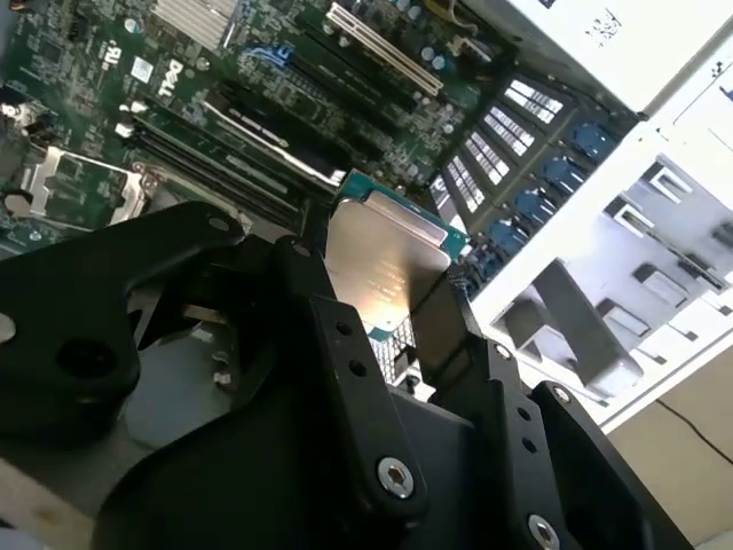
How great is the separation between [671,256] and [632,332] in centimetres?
8.5

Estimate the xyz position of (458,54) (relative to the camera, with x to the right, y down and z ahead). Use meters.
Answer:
(0.056, -0.133, 0.273)

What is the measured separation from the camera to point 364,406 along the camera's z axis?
7.1 cm

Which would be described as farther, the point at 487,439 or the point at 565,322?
the point at 565,322

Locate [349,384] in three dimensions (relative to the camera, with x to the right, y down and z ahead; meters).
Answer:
(-0.003, 0.018, 0.074)

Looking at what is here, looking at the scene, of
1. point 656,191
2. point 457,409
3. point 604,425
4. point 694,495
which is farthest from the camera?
point 694,495

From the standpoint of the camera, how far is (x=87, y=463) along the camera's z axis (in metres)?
0.06

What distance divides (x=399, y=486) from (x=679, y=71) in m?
0.19

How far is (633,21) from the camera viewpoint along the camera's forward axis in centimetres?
16.5

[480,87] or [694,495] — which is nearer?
[480,87]

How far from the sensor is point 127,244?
0.277 feet

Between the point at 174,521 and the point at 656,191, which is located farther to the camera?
the point at 656,191

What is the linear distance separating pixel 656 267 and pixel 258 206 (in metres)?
0.36

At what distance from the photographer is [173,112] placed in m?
0.32

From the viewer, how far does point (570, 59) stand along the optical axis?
0.586ft

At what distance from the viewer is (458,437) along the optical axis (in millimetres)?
86

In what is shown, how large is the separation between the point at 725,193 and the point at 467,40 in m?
0.28

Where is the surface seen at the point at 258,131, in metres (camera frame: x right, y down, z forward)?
(-0.062, -0.082, 0.259)

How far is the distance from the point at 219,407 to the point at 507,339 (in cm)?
28.1

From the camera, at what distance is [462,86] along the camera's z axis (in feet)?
1.03

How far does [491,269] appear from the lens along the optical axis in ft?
0.82

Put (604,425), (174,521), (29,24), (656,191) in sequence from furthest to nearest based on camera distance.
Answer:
(604,425) > (656,191) > (29,24) > (174,521)

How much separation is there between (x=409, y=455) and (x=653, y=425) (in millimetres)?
2178
